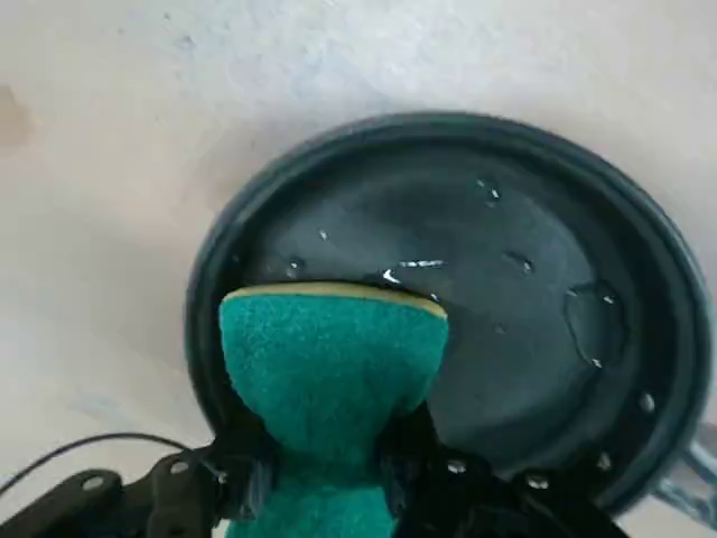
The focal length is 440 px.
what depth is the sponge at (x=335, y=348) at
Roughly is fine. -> 0.12 meters
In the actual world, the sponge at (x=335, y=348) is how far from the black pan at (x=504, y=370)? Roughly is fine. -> 0.07 meters
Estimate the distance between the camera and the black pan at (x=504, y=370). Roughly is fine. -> 0.16 meters
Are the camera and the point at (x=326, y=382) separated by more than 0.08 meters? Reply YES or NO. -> YES
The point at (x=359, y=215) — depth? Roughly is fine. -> 0.15 meters
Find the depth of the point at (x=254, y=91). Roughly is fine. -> 0.14 meters
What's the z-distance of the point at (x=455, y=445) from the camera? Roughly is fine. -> 0.18 meters
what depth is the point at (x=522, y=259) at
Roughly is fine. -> 0.14 meters
